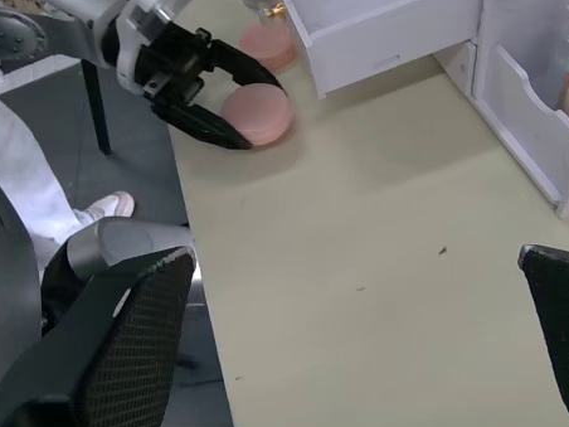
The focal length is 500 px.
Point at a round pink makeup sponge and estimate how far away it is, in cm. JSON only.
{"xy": [258, 110], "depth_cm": 38.0}
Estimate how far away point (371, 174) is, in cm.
37.0
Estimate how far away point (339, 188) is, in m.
0.367
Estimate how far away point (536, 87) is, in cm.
33.7
